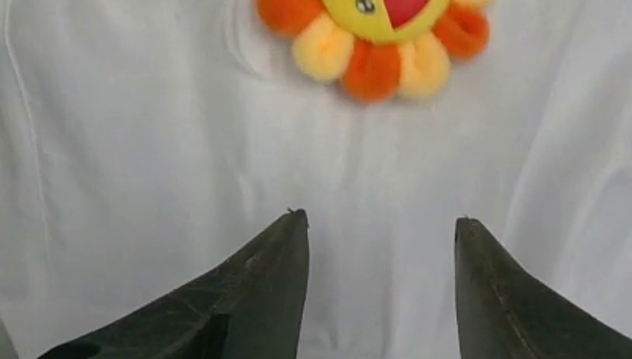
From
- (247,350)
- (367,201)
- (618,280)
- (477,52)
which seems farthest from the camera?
(618,280)

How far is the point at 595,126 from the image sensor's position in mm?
223

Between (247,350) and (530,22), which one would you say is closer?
(247,350)

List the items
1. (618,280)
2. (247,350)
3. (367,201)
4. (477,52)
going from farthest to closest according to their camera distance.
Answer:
(618,280), (367,201), (477,52), (247,350)

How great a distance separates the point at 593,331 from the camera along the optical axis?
0.081m

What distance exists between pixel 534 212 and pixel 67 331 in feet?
0.504

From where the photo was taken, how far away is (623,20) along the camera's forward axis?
21.3 centimetres

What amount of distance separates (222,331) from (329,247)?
0.119 meters

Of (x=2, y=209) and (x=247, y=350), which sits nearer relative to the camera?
(x=247, y=350)

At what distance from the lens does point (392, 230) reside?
8.48 inches

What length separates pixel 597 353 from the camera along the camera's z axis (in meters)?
0.073

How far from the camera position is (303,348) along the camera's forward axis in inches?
8.26

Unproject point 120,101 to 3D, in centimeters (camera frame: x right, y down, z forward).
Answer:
(-5.4, -2.2, 19.4)

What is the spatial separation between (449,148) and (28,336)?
0.139 meters

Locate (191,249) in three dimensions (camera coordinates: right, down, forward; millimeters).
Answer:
(-36, 20, 204)

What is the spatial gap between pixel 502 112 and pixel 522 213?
0.124 ft

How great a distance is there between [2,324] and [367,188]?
11.8 centimetres

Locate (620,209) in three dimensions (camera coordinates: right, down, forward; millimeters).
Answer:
(111, 11, 234)

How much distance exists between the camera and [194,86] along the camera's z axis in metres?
0.196

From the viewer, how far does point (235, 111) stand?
0.197 meters

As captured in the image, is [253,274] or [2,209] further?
[2,209]

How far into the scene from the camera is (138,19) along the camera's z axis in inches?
7.42

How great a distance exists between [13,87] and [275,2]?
2.89 inches
